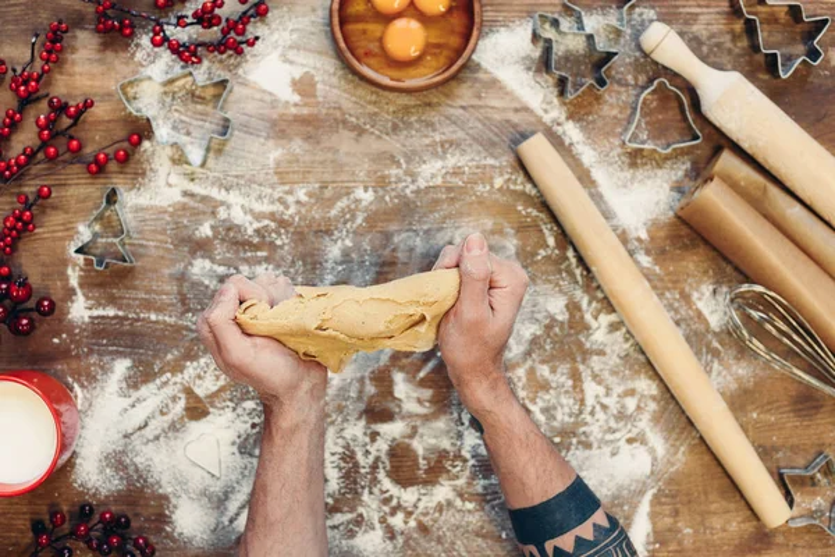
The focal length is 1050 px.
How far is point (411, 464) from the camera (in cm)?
107.3
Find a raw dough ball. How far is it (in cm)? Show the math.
Pixel: (356, 316)
Opposite edges: (245, 330), (457, 300)
Size in the image = √((457 - 245)² + (330 - 300)²) = 214 px
True size ≈ 18.9 cm
Distance from the camera = focal length × true size / size in the image = 1050 × 18.9 / 214 = 92.7 cm
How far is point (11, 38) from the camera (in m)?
1.05
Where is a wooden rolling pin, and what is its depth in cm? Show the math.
Pixel: (651, 329)
Opposite edges: (529, 139), (782, 521)
Size in the image = √((782 - 529)² + (521 - 139)²) = 458 px
True size ≈ 45.2 cm
Distance from the camera = focal length × true size / size in the image = 1050 × 45.2 / 458 = 103.6 cm
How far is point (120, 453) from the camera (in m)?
1.07
